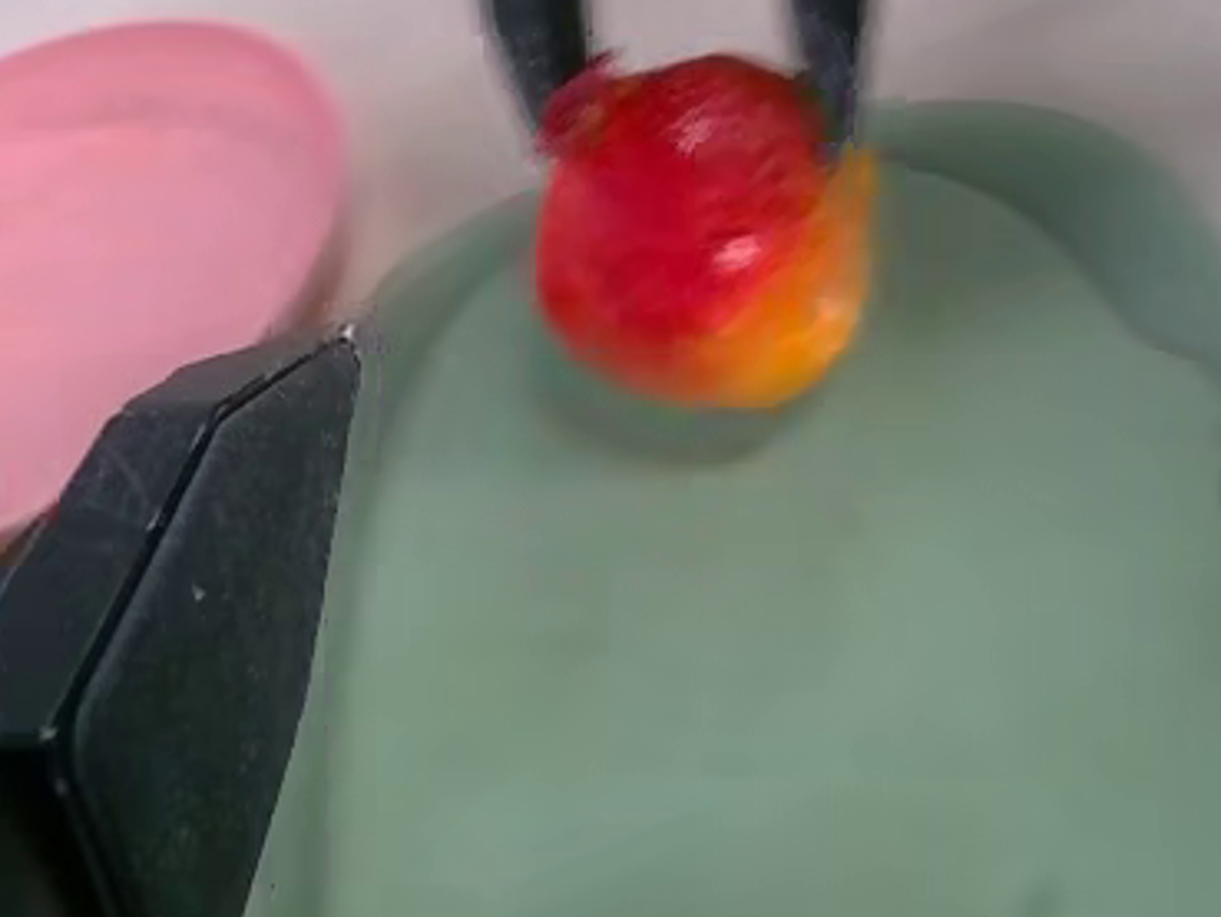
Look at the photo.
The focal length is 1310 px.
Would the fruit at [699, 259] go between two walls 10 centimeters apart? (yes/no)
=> yes
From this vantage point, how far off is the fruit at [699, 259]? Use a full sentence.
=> The camera sees the fruit at [699, 259] at a depth of 24.2 centimeters.
